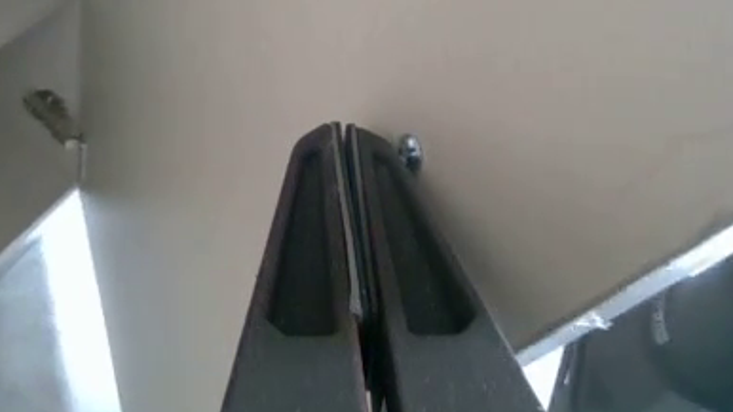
Input: Estimate how far from the lens the point at column 732, row 287 is. In centimetres, please. No need to be exact. Format: JSON
Output: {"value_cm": 37}
Input: Quick sanity check: the point at column 648, row 329 more than 30 centimeters out from the camera? Format: JSON
Output: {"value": true}
Input: is the camera less than 100 centimeters away from the point at column 642, row 338
Format: JSON
Output: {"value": true}
Input: Could you work out the distance between the point at column 599, row 376 and the point at column 642, row 338? In centimetres, please. No need to be exact. Format: JSON
Output: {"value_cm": 4}
Input: How far back from the lens is the point at column 599, row 376? In centimetres, please. No need to be exact. Format: JSON
Output: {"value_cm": 40}
Input: what is distance of the point at column 709, row 399 to the camera
In centimetres, please. No need to be exact. Format: JSON
Output: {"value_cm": 39}
Input: What distance separates the point at column 709, row 399 from the point at column 732, row 287? In centimetres, please. No need to be exact. Format: JSON
Output: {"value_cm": 7}
